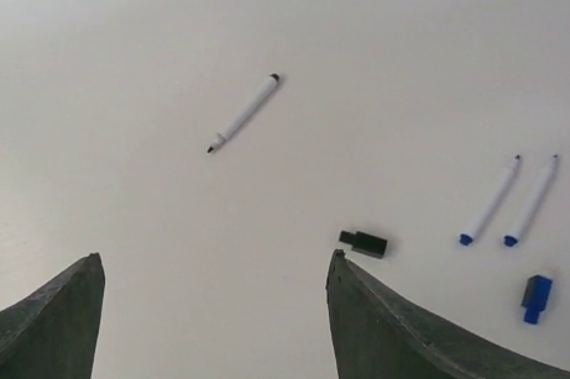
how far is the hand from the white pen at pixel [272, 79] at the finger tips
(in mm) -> ~318 millimeters.
